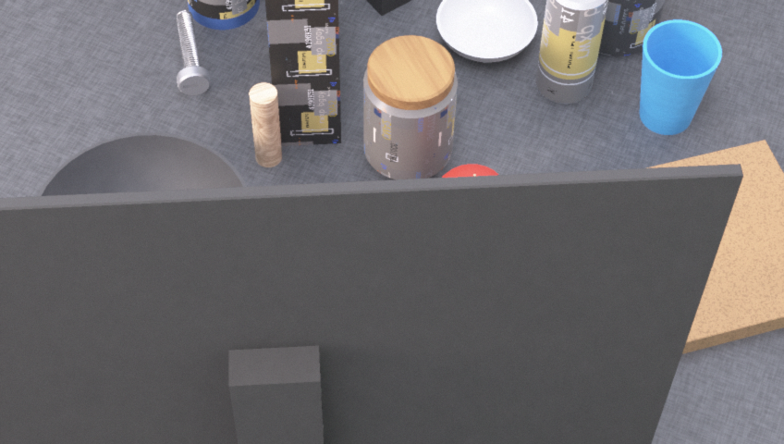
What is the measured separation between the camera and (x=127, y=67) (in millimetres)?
1409

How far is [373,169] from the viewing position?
134.4 cm

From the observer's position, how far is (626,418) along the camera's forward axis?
1.028 metres

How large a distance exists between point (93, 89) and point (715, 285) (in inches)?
23.37

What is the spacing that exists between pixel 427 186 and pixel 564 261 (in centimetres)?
11.2

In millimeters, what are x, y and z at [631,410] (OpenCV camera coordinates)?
(163, 128, 1018)

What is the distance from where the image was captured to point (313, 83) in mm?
1289

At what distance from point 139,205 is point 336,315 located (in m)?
0.158

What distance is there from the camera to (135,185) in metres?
1.305

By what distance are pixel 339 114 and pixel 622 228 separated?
0.530 meters

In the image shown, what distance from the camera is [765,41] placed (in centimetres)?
144.0

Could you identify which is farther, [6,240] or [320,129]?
[320,129]

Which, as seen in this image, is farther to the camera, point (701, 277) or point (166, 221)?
point (701, 277)

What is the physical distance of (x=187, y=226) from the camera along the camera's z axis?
806 millimetres

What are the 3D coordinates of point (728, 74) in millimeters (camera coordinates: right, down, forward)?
(318, -140, 1415)

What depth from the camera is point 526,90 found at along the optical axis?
1400 millimetres

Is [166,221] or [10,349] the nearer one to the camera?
[166,221]
